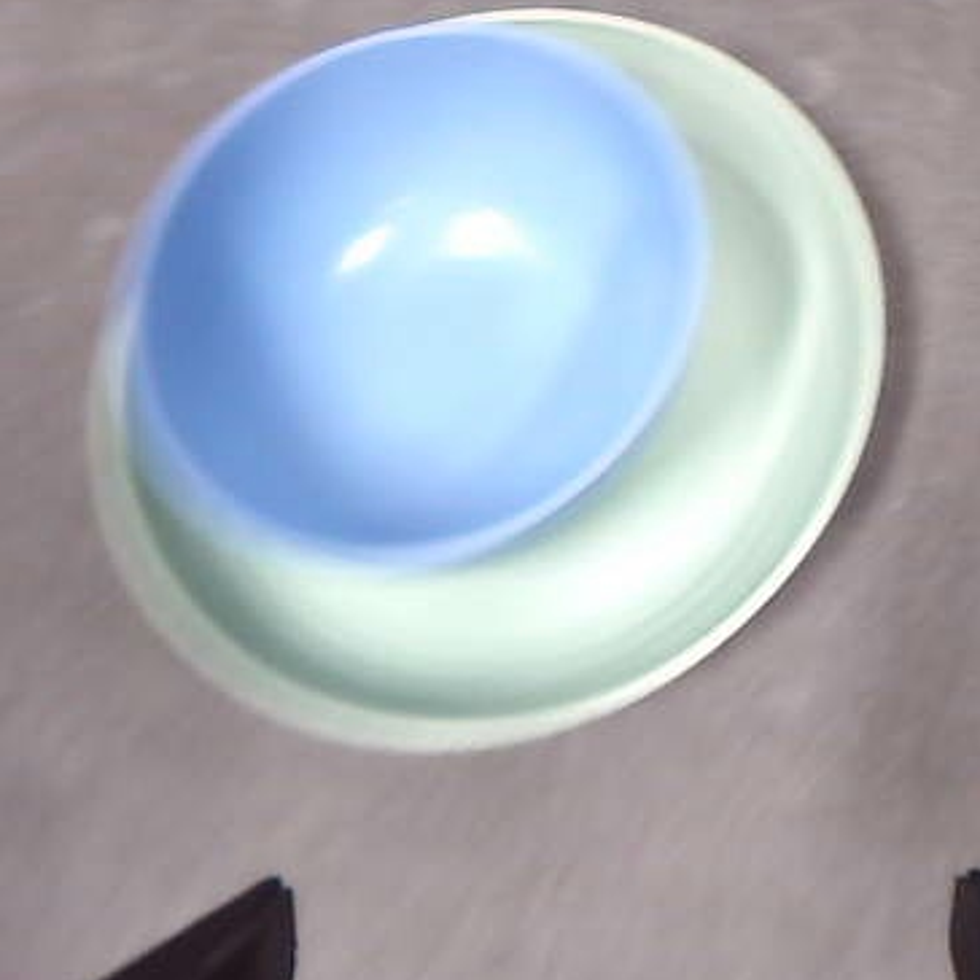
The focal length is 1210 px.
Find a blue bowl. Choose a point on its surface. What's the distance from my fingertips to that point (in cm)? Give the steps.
Where the fingertips would meet: at (631, 915), depth ≈ 12.3 cm
Blue bowl: at (413, 284), depth ≈ 34.9 cm
Forward = object depth - fingertip depth = 34.9 - 12.3 = 22.6 cm
Right of the fingertips ≈ -6.1 cm
Down from the fingertips ≈ -12.7 cm
Distance = sqrt(forward^2 + right^2 + down^2) = sqrt(22.6^2 + (-6.1)^2 + (-12.7)^2) = 26.6 cm
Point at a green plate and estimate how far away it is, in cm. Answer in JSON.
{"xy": [526, 642], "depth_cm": 30.9}
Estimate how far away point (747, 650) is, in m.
0.303
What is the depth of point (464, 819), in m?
0.302
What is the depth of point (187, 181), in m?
0.304
